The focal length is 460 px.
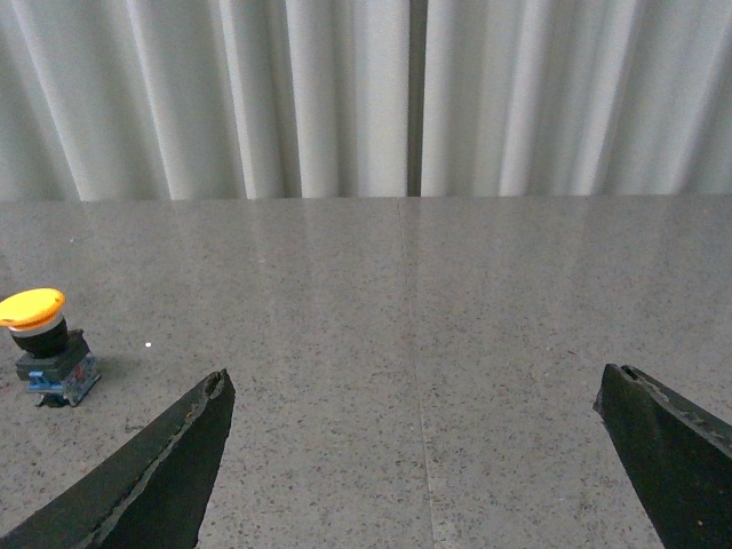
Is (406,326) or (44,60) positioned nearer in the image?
(406,326)

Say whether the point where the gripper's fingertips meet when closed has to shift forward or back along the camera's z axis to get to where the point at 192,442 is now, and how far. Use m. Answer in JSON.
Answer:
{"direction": "back", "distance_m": 0.020}

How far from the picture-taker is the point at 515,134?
637mm

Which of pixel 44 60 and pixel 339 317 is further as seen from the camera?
pixel 44 60

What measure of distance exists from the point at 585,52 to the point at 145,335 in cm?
63.0

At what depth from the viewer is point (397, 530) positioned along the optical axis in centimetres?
23.6

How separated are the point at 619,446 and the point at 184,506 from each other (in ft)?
0.282

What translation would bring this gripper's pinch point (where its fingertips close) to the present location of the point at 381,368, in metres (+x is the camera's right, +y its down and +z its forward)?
(0.003, 0.044, 0.241)

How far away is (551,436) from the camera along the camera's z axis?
28.6 centimetres

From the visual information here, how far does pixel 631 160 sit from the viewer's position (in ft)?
2.220

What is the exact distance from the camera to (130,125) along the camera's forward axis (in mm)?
661

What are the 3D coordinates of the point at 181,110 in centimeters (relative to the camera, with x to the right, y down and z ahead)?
(-25.6, -23.5, 62.5)

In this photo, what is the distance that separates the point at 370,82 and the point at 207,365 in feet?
1.432

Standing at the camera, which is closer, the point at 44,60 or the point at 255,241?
the point at 255,241

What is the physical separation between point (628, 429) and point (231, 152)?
0.686 meters

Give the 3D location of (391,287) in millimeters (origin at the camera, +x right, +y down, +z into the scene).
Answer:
(24, 7, 445)

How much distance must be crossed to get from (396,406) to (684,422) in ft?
0.798

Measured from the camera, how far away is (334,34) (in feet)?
1.918

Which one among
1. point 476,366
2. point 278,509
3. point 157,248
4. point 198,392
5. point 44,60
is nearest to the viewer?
point 198,392

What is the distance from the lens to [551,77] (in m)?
0.612

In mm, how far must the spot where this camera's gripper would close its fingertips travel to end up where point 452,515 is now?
179

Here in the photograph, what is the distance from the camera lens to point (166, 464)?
7.2 centimetres

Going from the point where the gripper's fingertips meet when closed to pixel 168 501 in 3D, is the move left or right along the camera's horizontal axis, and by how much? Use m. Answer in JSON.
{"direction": "left", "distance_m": 0.040}

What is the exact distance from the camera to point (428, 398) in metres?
0.316

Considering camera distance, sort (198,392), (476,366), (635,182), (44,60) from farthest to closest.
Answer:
(635,182) > (44,60) > (476,366) > (198,392)

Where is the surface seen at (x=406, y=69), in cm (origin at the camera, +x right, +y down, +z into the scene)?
(5.2, -27.6, 59.3)

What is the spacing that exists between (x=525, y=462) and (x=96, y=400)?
0.288 metres
